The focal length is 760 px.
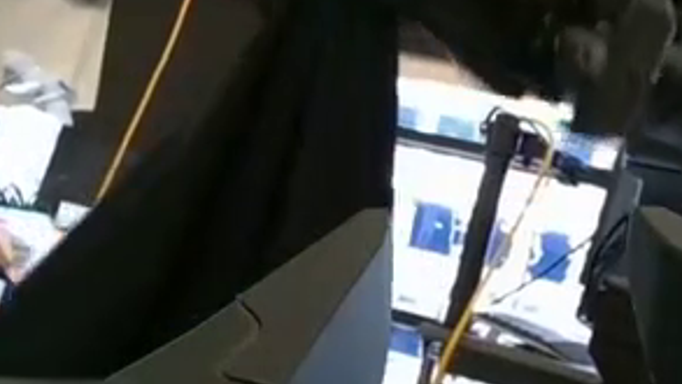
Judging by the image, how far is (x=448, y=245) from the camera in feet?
11.613

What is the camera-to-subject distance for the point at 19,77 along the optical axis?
12.973 feet

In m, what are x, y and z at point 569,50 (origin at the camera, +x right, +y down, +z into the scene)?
(0.087, -0.054, 0.275)

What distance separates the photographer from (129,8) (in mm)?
3883

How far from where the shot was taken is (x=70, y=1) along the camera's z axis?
3.973m

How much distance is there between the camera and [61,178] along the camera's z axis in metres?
3.801

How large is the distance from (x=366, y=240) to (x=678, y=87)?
0.274 m

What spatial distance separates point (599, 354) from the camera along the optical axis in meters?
0.618

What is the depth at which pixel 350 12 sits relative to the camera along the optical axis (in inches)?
11.47

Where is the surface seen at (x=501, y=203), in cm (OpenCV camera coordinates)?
(29.5, 2.1, 136.2)

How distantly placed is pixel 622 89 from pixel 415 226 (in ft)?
10.921

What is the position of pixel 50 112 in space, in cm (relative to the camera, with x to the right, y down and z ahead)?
(-141.9, -39.9, 386.7)

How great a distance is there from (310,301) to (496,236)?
1.314 m

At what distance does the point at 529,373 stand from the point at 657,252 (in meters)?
1.156

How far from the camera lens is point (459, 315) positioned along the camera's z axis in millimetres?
1317

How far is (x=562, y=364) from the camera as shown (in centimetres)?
116.1
